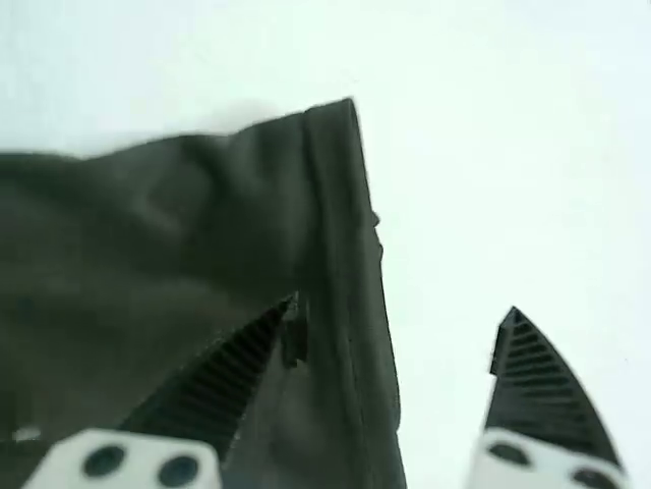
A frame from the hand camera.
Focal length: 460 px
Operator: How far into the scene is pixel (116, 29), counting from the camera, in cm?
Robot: Approximately 20.1 cm.
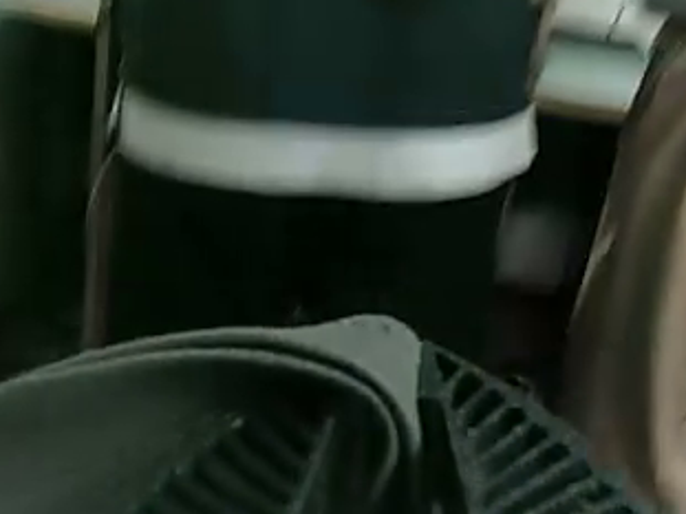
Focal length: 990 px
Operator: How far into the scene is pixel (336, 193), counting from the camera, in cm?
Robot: Approximately 83.4 cm.
